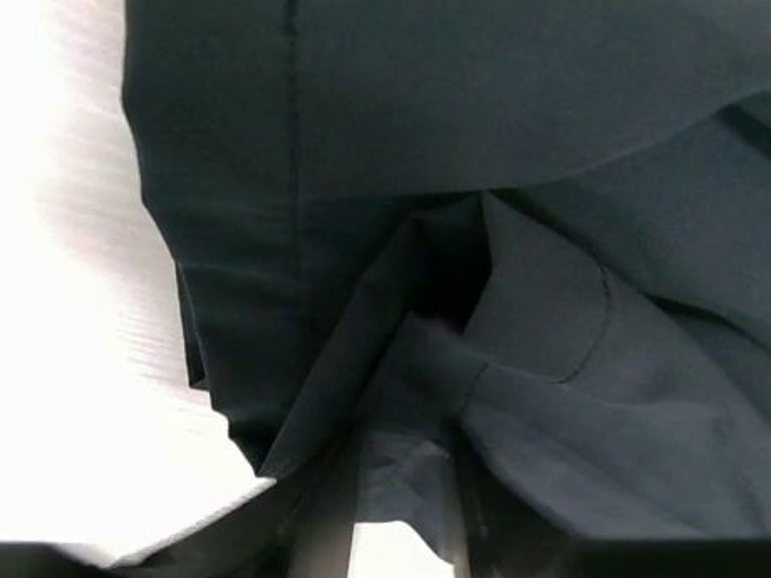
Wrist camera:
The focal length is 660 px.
From the hand's current position, the cloth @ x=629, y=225 is to the right.
Projected onto the approach axis, the distance from the fingertips to the cloth comes to 1.9 centimeters.
